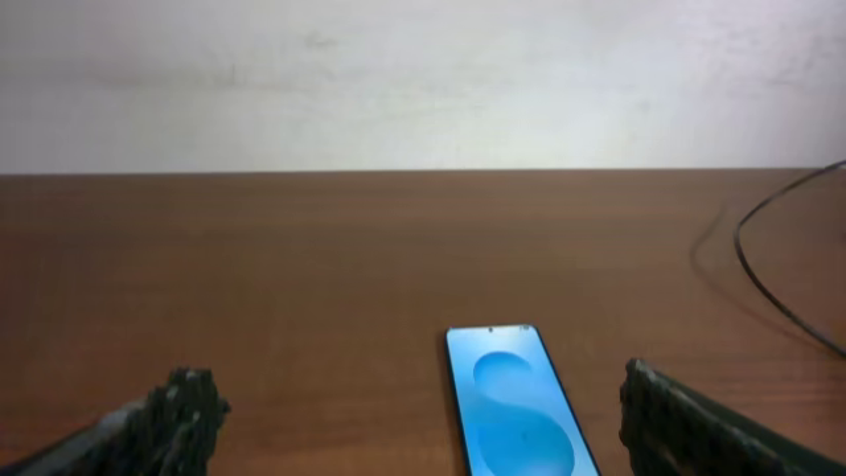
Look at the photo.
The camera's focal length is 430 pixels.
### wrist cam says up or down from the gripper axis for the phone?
Down.

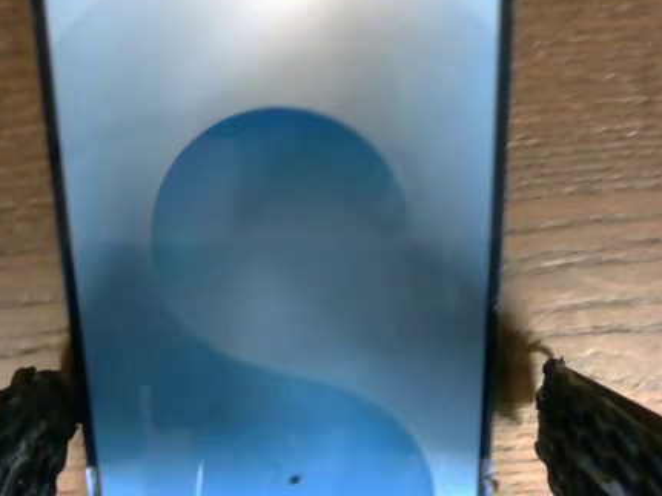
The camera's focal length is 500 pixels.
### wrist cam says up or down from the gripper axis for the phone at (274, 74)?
Up.

